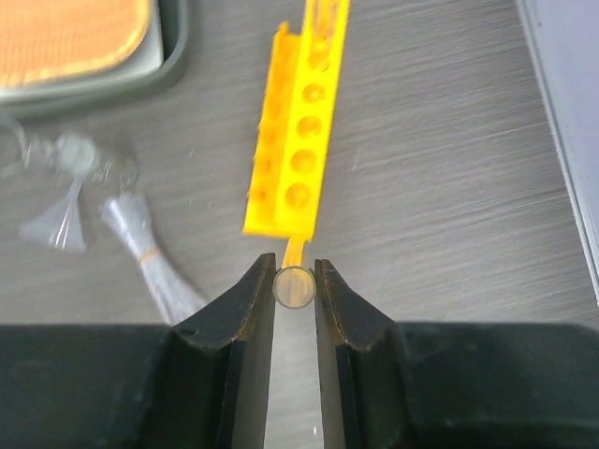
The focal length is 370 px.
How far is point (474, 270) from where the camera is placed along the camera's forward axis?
42.2cm

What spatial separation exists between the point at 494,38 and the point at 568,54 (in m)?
0.086

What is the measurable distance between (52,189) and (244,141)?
227 mm

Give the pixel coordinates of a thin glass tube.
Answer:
(293,287)

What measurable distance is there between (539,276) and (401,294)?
165 millimetres

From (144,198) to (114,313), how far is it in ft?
0.439

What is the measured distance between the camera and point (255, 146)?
42.5 cm

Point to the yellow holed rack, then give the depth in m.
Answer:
[301, 140], 0.334 m

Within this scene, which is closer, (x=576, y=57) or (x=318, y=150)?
(x=318, y=150)

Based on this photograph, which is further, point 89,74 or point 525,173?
point 525,173

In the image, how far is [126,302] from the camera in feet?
1.348

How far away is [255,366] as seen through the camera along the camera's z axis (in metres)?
0.074

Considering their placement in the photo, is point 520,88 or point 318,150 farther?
point 520,88

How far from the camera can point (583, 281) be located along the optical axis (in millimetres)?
424

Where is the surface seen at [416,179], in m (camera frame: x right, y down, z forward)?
(0.135, -0.053, 0.427)

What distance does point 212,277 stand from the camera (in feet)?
1.361

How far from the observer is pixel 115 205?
382mm

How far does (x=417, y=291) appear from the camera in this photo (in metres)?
0.419

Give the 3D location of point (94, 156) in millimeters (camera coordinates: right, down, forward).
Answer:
(-193, -63, 339)
